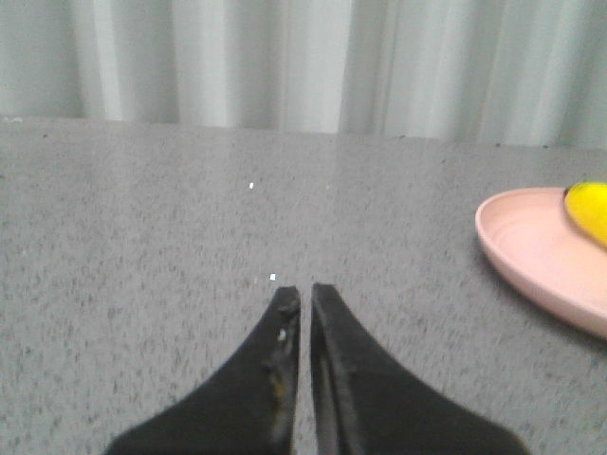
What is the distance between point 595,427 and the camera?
21.0 cm

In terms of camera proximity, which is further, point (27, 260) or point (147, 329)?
point (27, 260)

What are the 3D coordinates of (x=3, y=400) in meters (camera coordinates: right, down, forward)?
(-0.131, 0.083, 0.204)

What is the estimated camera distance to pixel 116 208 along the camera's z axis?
1.287 feet

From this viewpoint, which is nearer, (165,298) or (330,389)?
(330,389)

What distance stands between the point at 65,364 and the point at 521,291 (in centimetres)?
25.9

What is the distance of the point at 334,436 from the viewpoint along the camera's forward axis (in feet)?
0.231

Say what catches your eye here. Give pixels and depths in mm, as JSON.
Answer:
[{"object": "plate", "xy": [531, 252], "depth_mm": 353}]

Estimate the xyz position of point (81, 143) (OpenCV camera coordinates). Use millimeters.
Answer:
(-259, -75, 547)

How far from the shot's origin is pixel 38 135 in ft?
1.851

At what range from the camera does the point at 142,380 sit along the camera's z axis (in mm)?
219

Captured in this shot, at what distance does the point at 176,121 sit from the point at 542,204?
47.6cm

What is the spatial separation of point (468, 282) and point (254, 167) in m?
0.271

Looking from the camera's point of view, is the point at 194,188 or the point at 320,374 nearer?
the point at 320,374

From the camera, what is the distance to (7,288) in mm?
280

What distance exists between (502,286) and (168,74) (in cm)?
50.4

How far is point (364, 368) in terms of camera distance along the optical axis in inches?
2.92

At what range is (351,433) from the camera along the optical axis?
0.179ft
